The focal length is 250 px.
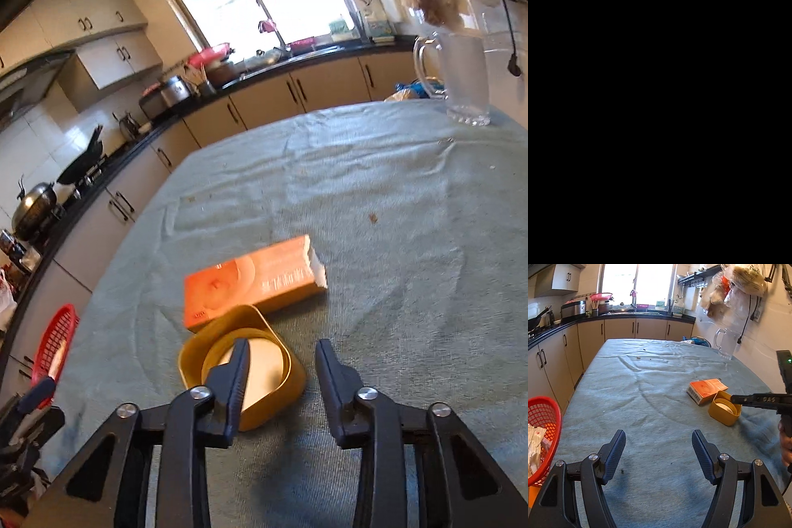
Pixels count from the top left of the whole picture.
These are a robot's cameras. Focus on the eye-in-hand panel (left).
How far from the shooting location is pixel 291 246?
176 mm

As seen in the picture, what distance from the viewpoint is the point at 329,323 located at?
5.99 inches

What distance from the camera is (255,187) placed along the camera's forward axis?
0.995 feet

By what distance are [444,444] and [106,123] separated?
2.093 meters

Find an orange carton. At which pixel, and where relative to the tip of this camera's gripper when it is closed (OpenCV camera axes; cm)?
[244,284], offset (-2.2, -3.1, 4.4)

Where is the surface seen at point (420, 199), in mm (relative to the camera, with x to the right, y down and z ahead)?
(138, -60, 185)

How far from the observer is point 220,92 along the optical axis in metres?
1.183

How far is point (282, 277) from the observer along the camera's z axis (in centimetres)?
15.9

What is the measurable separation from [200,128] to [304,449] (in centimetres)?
167.0

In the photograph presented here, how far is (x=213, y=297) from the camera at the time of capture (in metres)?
0.176

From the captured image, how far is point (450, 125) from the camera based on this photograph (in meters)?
0.243

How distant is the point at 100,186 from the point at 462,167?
1178 mm

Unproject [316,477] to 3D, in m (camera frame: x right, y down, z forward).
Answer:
(0.026, 0.112, 0.093)

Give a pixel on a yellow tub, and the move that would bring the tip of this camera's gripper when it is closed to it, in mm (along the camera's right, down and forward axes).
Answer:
[220, 349], offset (-38, 11, 29)

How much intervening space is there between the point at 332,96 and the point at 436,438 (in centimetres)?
142.6

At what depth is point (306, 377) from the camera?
0.134 meters

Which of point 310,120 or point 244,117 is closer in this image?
point 310,120

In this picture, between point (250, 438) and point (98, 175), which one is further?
point (98, 175)

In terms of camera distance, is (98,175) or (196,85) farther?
(196,85)
